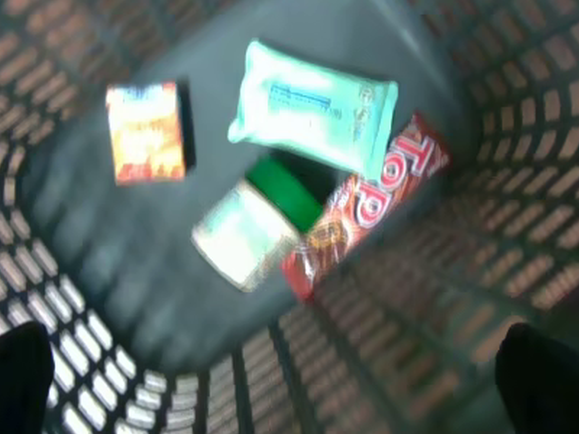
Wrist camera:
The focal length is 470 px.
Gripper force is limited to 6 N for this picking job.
[request] I'm about to grab the small orange box near (x=148, y=132). How wide is it, in centimeters?
[reply] About 7 cm.
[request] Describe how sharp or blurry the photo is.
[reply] Blurry and soft
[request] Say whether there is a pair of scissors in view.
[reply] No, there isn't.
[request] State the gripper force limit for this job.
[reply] 6 N
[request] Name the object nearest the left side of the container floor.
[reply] A small orange packet or box
